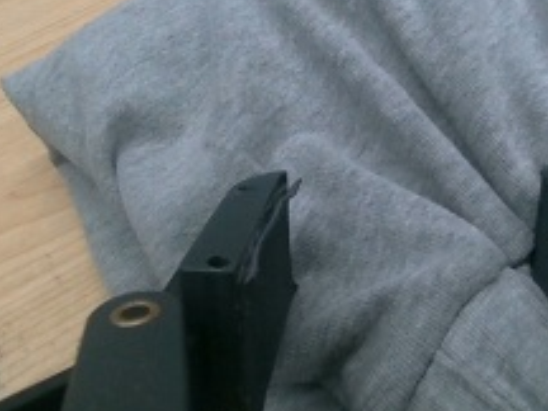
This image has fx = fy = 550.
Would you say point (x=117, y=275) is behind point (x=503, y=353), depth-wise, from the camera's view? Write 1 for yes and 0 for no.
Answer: 1
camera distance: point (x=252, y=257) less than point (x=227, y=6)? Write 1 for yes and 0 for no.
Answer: 1
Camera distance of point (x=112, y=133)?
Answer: 13.2 cm.
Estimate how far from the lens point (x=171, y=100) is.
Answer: 13.2 cm.
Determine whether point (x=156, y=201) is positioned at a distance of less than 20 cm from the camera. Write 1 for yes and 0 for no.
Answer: 1
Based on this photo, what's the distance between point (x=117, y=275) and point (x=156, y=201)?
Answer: 2.8 cm.
